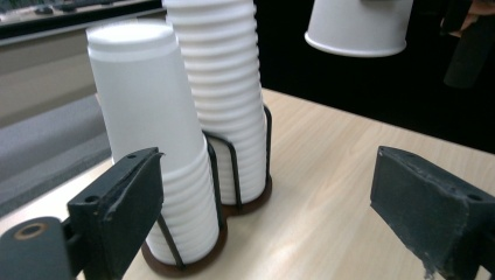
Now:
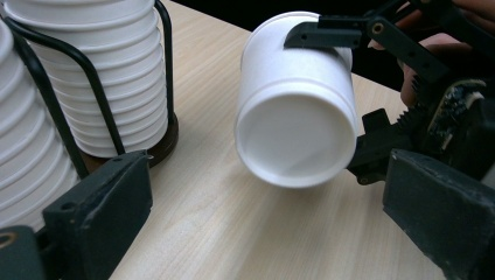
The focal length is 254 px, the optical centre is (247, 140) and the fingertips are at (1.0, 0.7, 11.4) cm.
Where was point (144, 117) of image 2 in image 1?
[254, 176]
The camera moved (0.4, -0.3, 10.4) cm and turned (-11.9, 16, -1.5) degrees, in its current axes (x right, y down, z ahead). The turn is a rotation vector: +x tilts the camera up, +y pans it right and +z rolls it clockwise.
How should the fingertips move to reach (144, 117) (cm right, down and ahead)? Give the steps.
Match in image 1: (254, 176)
Lens distortion: small
With the camera's turn undone = (254, 176) rotated by (11.9, -16, 1.5) degrees = (181, 122)
Parallax in x = 181 - 144 = 37 px
Pixels from centre = 181 - 247 = -66 px
Depth = (focal length · move right - pixels from centre · move ahead) / parallax = (254 · 0.4 - (-66) · 10.4) / 37 = (101.6 - (-686.4)) / 37 = 788 / 37 = 21.3 cm
Right of the camera = (x - centre x) · depth / focal length = (144 - 247) · 21.3 / 254 = -8.6 cm
Down from the camera = (y - centre y) · depth / focal length = (117 - 140) · 21.3 / 254 = -1.9 cm
Offset = (right, down, depth) - fingertips = (-8.6, -1.9, 21.3) - (1.0, 0.7, 11.4) = (-9.6, -2.6, 9.9) cm
Between the fingers? no
